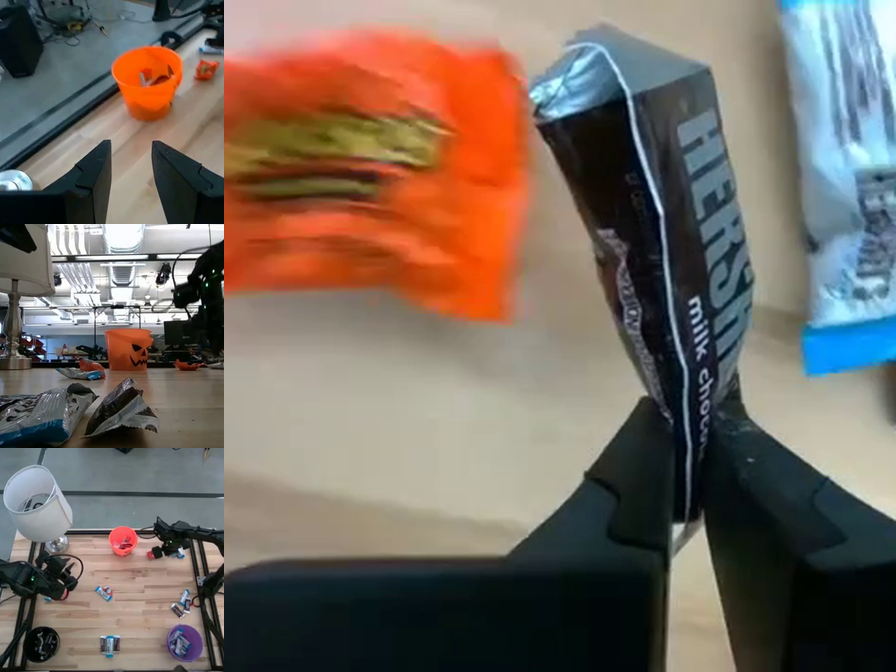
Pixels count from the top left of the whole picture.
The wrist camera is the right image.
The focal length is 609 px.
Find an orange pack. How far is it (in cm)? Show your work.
Pixel: (312, 169)
Opposite edges: (271, 290), (297, 47)
Size in the image = √((297 − 271)² + (290 − 47)²) = 244 px
True size ≈ 4.6 cm
Distance from the camera = focal length × true size / size in the image = 609 × 4.6 / 244 = 11.5 cm
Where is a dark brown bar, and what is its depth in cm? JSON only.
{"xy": [667, 236], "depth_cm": 7.4}
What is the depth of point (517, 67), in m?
0.113
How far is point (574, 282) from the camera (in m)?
0.141
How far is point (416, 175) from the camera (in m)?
0.114
